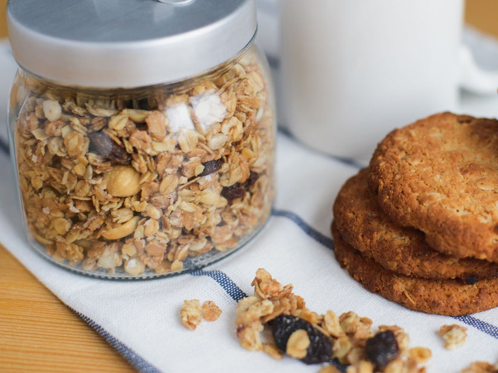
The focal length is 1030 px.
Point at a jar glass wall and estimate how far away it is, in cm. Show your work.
Location: (145, 170)
Edges: (19, 189), (272, 147)
Size in the image = sqrt((272 - 19)^2 + (189 - 147)^2) = 256 px
Real size ≈ 8.9 cm
Distance = focal length * real size / size in the image = 1030 * 8.9 / 256 = 35.8 cm
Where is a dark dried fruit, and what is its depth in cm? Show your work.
Location: (314, 335)
Edges: (272, 320), (331, 355)
Size in the image = sqrt((331 - 272)^2 + (355 - 320)^2) = 69 px
Real size ≈ 2.3 cm
Distance = focal length * real size / size in the image = 1030 * 2.3 / 69 = 34.3 cm
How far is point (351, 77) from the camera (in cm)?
43.6
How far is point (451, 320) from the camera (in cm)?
35.9
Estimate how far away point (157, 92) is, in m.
0.349
